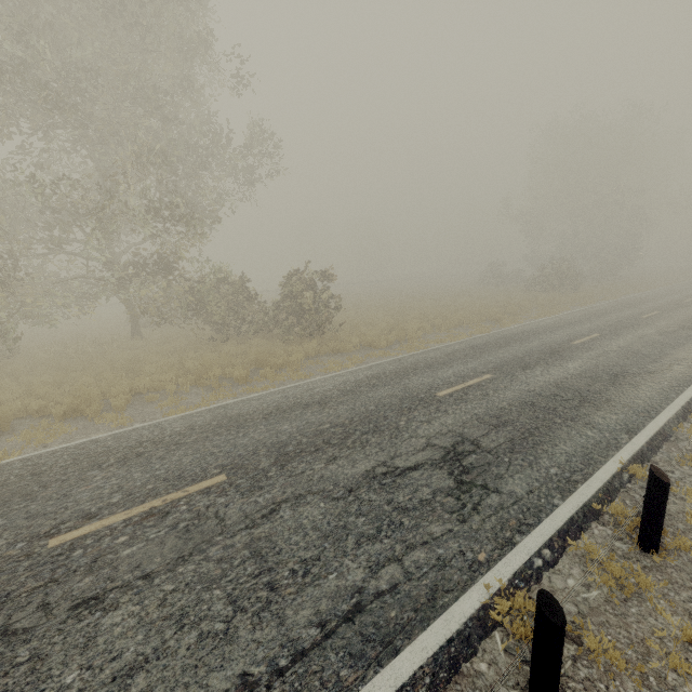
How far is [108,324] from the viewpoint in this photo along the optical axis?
967 inches

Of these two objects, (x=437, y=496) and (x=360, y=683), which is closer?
(x=360, y=683)

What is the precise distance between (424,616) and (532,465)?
325 cm

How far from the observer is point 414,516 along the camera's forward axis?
15.1 feet

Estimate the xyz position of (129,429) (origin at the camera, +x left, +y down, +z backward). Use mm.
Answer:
(4897, 1893, -7816)

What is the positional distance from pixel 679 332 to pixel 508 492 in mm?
13901

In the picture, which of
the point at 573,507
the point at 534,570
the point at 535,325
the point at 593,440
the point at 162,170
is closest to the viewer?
the point at 534,570

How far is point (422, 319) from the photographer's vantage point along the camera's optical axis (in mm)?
18594

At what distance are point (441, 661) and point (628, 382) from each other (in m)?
8.80

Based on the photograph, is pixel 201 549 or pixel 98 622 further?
pixel 201 549

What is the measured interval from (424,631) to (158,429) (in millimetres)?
6634

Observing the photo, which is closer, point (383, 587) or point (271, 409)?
point (383, 587)

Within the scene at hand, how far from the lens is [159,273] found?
48.5 ft

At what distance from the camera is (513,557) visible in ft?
13.0

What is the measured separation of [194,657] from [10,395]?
11.4 metres

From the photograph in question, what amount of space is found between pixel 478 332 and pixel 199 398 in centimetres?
1220

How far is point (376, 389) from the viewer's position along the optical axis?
912 centimetres

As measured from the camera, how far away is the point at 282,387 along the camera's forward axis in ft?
32.9

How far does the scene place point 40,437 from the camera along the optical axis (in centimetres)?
771

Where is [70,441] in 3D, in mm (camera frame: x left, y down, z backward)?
(6136, 2134, -7715)

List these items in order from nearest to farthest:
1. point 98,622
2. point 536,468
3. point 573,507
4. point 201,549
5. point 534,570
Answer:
point 98,622
point 534,570
point 201,549
point 573,507
point 536,468

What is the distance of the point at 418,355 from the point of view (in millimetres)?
12570
